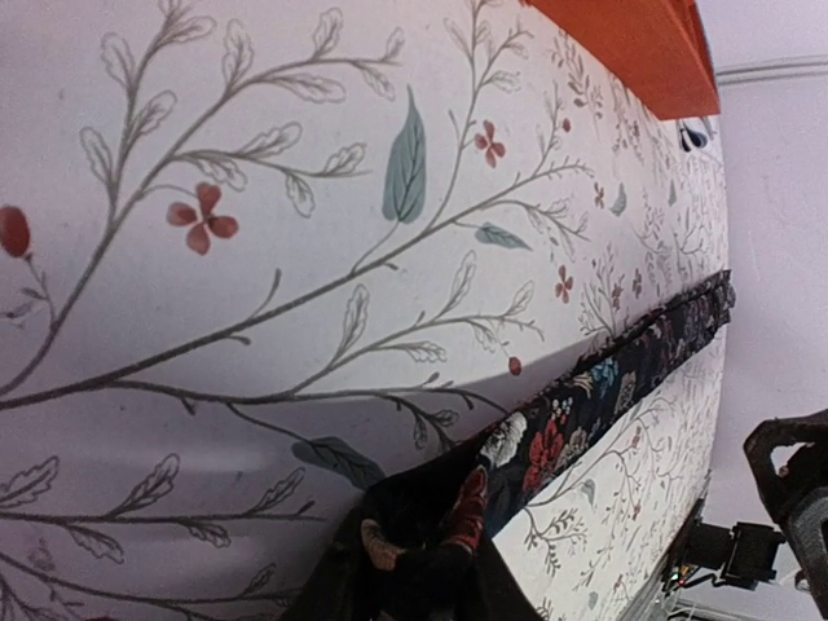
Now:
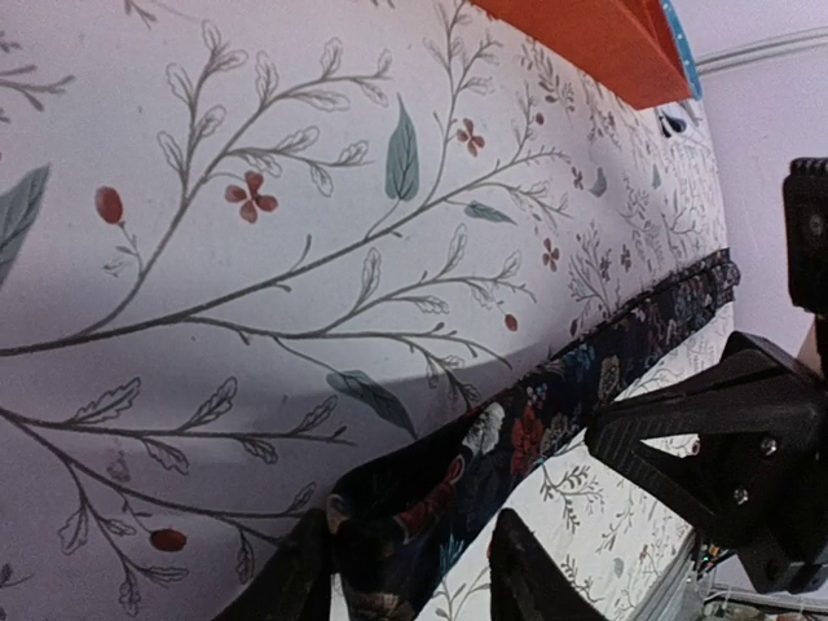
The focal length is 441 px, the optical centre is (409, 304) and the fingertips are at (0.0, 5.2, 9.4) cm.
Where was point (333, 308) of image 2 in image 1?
[304, 363]
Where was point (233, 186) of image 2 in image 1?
[179, 204]
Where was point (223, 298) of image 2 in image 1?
[161, 355]
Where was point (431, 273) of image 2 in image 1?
[429, 314]
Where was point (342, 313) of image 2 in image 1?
[315, 369]
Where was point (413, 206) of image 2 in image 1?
[415, 229]
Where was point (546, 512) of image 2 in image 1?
[528, 561]
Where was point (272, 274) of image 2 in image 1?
[227, 323]
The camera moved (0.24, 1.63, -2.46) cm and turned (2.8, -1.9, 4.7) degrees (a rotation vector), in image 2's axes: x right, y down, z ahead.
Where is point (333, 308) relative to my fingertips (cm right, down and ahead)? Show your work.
Match in image 1: (304, 363)
Lens distortion: small
Without the rotation = (304, 363) rotated by (-2.8, 1.9, -4.7) degrees = (325, 392)
Shift in y = 392 - 308 = 84 px
Pixels from centre = 392 - 304 = 88 px
Depth = (focal length × move down - pixels from centre × move ahead) / shift = (441 × 1.63 - 88 × (-2.46)) / 84 = (718.83 - (-216.48)) / 84 = 935.31 / 84 = 11.1 cm
Right of the camera = (x - centre x) × depth / focal length = (333 - 409) × 11.1 / 441 = -1.9 cm
Down from the camera = (y - centre y) × depth / focal length = (308 - 304) × 11.1 / 441 = 0.1 cm
From the fingertips = (right, down, depth) - fingertips = (-1.9, 0.1, 11.1) - (0.0, 5.2, 9.4) = (-1.9, -5.1, 1.7) cm
Would the fingertips close on that exact spot? no
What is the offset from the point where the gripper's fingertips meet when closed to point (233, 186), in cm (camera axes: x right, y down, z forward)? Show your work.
Match in image 1: (179, 204)
Lens distortion: large, but it has little effect on this depth
Without the rotation = (179, 204) rotated by (-2.8, 1.9, -4.7) degrees = (193, 246)
Shift in y = 246 - 186 = 60 px
Pixels from centre = 246 - 304 = -58 px
Depth = (focal length × move down - pixels from centre × move ahead) / shift = (441 × 1.63 - (-58) × (-2.46)) / 60 = (718.83 - 142.68) / 60 = 576.15 / 60 = 9.6 cm
Right of the camera ≈ -4.2 cm
Down from the camera ≈ -2.8 cm
From the fingertips = (right, down, depth) - fingertips = (-4.2, -2.8, 9.6) - (0.0, 5.2, 9.4) = (-4.2, -8.0, 0.2) cm
Would the fingertips close on that exact spot? no
